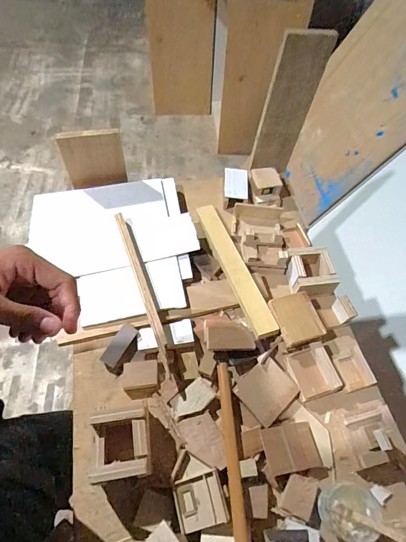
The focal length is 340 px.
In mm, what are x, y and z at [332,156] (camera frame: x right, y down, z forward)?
(541, -479, 1417)

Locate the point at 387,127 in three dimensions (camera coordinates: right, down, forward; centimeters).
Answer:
(65.4, -50.5, 119.5)

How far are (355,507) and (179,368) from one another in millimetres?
322

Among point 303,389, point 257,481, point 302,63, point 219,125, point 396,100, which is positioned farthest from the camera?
point 219,125

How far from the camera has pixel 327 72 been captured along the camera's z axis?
149.3 centimetres

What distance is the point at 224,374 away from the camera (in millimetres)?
594

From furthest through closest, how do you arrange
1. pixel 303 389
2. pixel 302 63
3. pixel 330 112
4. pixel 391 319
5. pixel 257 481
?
pixel 330 112 > pixel 391 319 > pixel 302 63 > pixel 303 389 > pixel 257 481

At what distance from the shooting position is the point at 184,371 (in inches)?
23.46

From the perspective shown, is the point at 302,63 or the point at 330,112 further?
the point at 330,112

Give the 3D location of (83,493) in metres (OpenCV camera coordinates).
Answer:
(-0.177, 0.328, 0.499)

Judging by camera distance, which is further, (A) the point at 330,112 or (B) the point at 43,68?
(B) the point at 43,68

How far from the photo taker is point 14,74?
7.410ft

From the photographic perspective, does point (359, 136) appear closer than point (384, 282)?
No

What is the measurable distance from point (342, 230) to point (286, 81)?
80.7cm

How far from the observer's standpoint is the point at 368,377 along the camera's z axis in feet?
1.952

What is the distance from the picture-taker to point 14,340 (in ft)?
4.839

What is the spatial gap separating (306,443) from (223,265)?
348mm

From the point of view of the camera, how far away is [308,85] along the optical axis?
2.263 feet

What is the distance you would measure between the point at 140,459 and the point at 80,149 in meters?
0.605

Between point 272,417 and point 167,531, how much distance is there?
0.221 m

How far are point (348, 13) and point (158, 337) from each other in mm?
2537

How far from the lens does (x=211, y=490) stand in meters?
0.487

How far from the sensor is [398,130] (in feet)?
3.841
